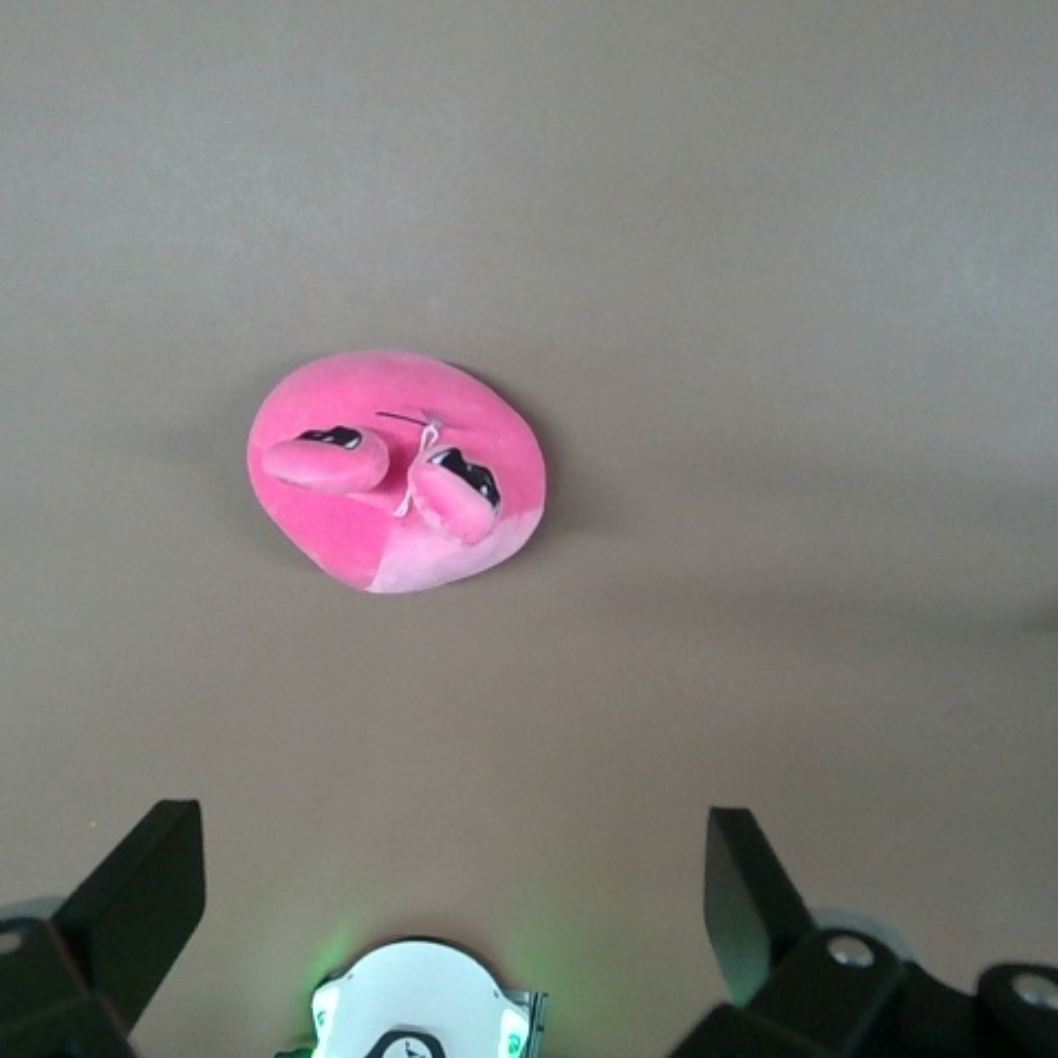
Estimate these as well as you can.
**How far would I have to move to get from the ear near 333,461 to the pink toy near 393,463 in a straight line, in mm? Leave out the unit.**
40

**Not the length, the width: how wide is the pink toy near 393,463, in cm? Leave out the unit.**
16.6

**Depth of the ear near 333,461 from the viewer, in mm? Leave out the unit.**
422

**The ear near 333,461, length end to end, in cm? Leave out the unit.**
6.4

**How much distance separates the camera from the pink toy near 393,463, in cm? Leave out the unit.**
45.3

